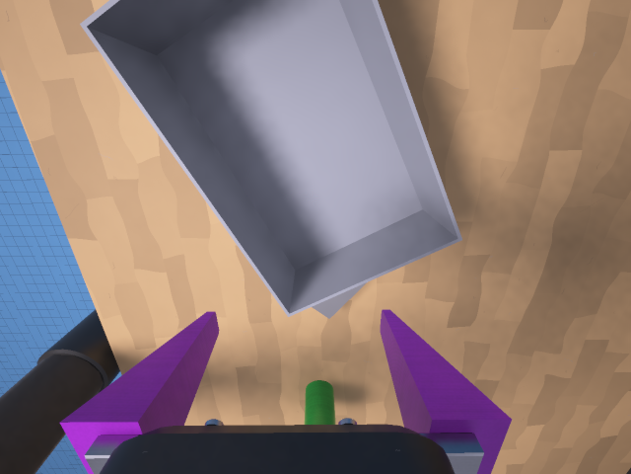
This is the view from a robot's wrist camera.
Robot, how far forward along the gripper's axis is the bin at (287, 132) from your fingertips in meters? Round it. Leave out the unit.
0.17
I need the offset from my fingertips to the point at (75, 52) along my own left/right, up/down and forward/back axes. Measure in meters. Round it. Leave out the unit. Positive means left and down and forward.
[0.20, -0.15, 0.17]
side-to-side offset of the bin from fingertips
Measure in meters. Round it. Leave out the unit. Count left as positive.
0.02
